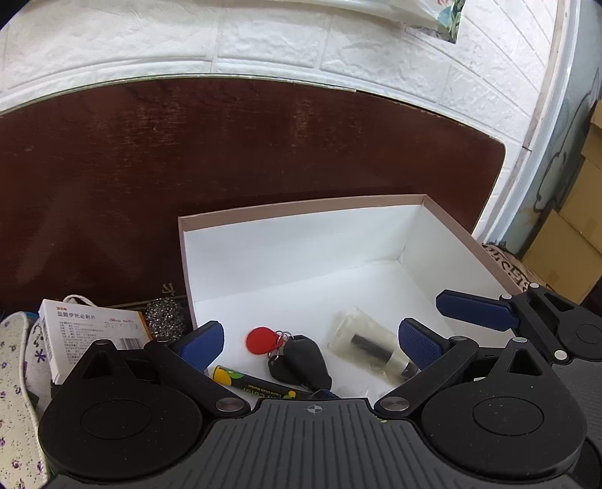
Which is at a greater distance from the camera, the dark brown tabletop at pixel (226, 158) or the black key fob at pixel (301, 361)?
black key fob

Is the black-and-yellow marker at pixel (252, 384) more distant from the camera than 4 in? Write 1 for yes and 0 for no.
1

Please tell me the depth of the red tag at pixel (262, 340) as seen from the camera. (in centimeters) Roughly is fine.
28

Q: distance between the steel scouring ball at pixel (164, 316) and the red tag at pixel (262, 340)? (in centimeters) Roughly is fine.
10

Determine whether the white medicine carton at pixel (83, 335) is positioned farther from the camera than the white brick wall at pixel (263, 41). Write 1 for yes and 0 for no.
0

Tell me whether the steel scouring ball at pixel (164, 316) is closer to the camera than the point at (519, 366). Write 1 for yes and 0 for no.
0

